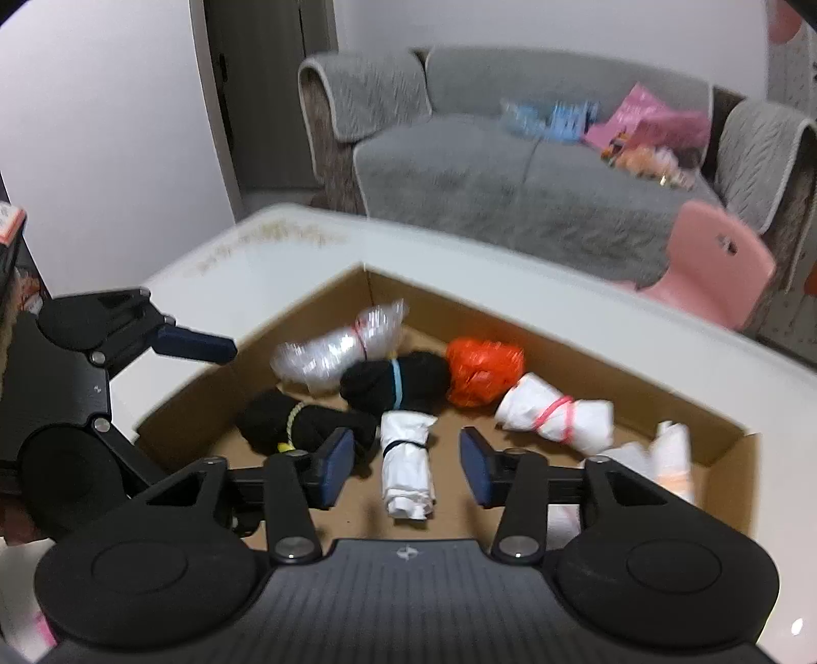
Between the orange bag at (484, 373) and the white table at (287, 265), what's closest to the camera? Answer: orange bag
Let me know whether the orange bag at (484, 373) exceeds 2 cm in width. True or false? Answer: True
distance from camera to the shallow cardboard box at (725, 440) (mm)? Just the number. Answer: 170
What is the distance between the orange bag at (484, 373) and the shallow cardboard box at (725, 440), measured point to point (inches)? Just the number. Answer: 6.6
